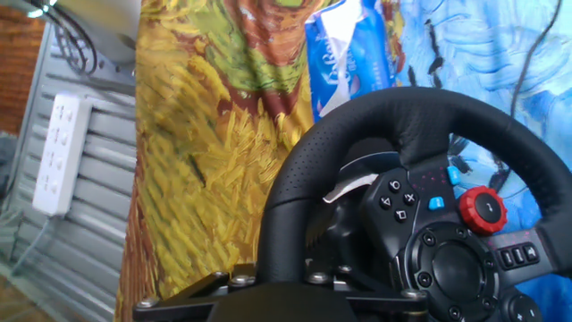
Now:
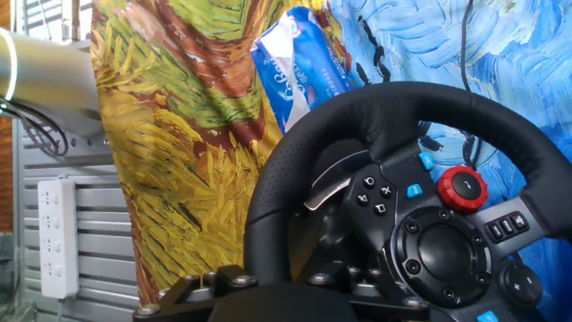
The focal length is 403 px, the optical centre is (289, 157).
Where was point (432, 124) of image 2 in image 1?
[467, 145]
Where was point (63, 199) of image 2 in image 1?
[76, 117]
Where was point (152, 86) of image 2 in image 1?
[195, 30]
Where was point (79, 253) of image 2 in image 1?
[79, 176]
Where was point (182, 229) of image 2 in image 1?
[186, 181]
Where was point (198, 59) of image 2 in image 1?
[249, 16]
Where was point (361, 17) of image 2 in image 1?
[429, 21]
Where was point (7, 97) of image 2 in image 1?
[51, 2]
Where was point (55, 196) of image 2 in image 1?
[70, 113]
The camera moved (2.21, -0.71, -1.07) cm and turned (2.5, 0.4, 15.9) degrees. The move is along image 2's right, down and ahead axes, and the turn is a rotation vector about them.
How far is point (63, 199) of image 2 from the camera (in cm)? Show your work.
Same point in image 1: (76, 117)
Lens distortion: small
Without the rotation = (76, 117) rotated by (-2.5, -0.4, -15.9) degrees = (72, 195)
Parallax in x = 72 - 63 = 9 px, too small to triangulate
Depth: about 67.1 cm
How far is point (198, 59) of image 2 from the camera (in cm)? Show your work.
Same point in image 1: (249, 16)
Lens distortion: small
Without the rotation = (249, 16) rotated by (-2.5, -0.4, -15.9) degrees = (212, 52)
Parallax in x = 212 - 198 = 14 px
Pixels from centre = 212 - 289 = -77 px
Depth = (focal length * move right - pixels from centre * move ahead) / parallax = (403 * 2.21 - (-77) * (-1.07)) / 14 = (890.63 - 82.39) / 14 = 808.24 / 14 = 57.7 cm
